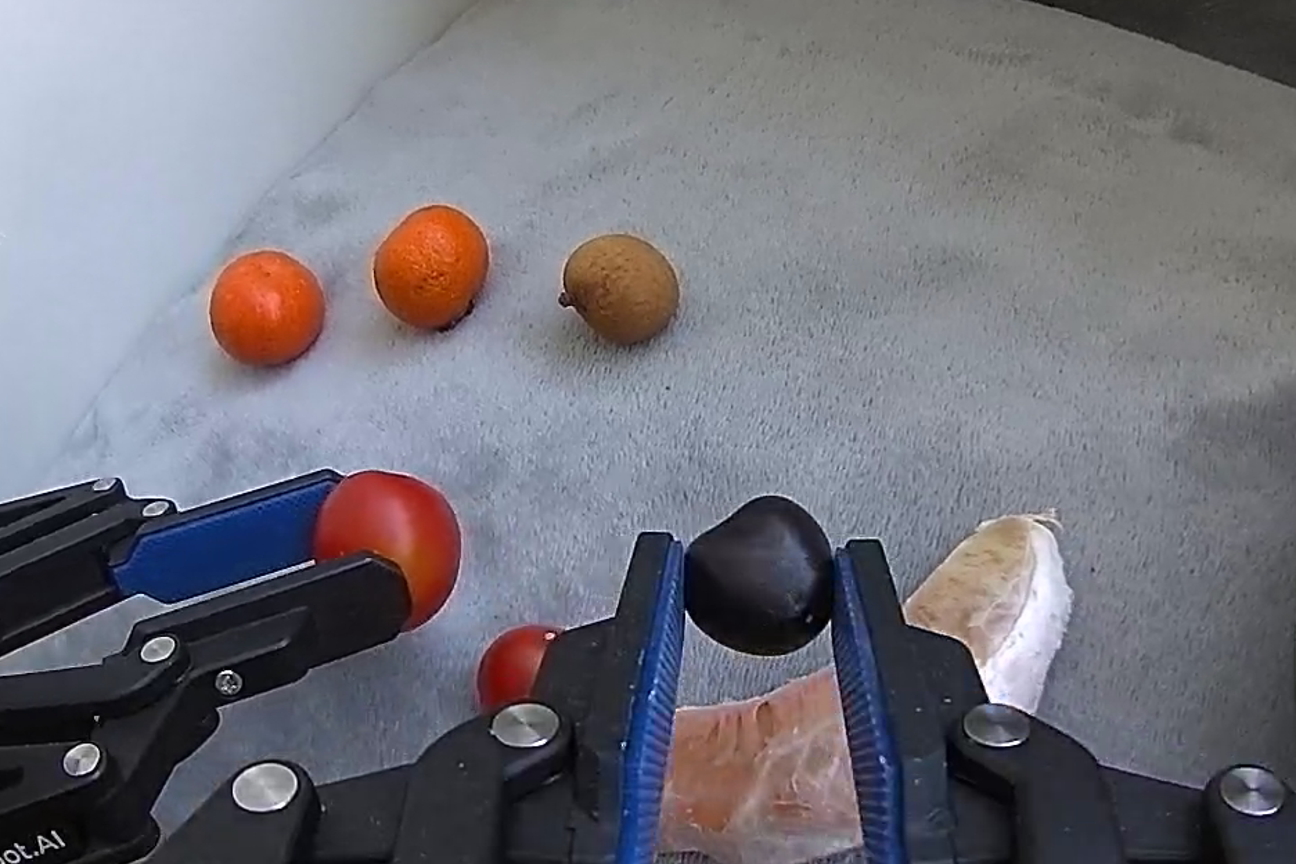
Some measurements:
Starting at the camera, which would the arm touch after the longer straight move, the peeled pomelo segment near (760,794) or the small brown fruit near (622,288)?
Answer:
the small brown fruit
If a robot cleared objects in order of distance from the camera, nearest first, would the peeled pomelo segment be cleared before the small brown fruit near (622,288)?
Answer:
yes
